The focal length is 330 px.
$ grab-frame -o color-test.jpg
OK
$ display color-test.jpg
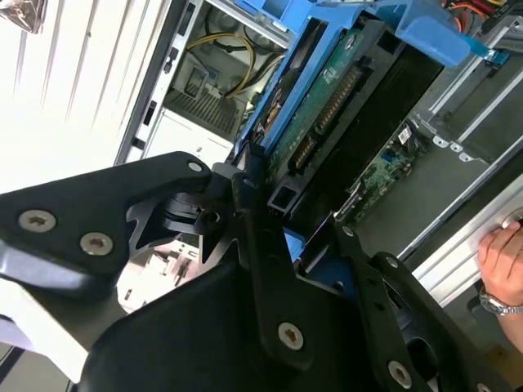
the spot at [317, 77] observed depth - 13.5 centimeters
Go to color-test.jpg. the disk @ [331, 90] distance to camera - 11.4 centimeters
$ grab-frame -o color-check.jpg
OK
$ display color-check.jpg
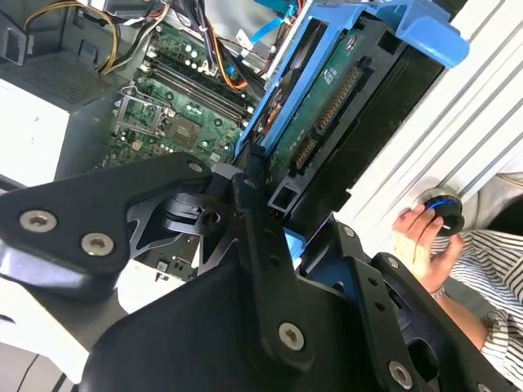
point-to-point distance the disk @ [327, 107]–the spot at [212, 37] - 28.9 centimeters
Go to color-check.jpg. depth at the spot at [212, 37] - 35.6 centimeters
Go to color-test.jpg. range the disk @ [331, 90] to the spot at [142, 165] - 6.9 centimeters
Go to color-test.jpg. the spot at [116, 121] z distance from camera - 49.5 centimeters
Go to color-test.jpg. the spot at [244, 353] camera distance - 6.5 centimeters
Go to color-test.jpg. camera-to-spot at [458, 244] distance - 57.8 centimeters
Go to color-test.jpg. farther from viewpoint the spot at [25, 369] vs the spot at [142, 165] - the spot at [25, 369]
